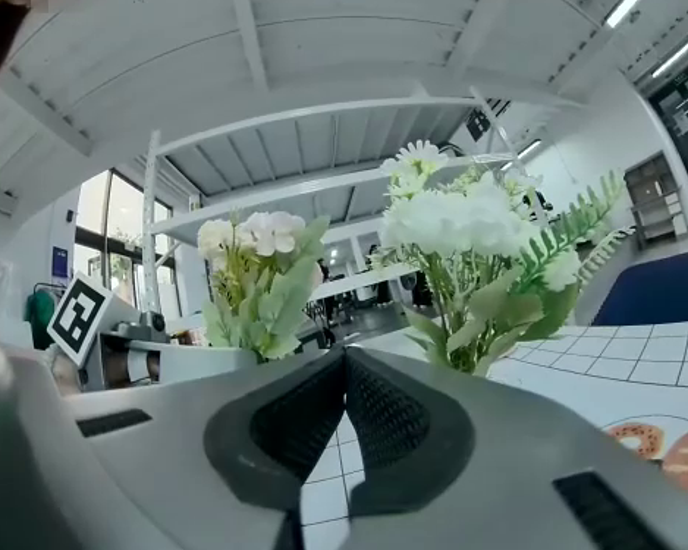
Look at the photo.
Which is at a greater distance from the camera, the spot at pixel column 474, row 123 or the spot at pixel column 388, row 148?
Answer:
spot at pixel column 474, row 123
Which is at a greater distance from the camera, the spot at pixel column 261, row 169 or the spot at pixel column 150, row 251?
Answer:
spot at pixel column 261, row 169
Which is at a greater distance from the camera, the spot at pixel column 407, row 101 or the spot at pixel column 201, row 131?
Answer:
spot at pixel column 201, row 131
How far is the spot at pixel column 201, row 131 away from the spot at pixel column 261, row 169 in m? Number only.
Answer:
0.97
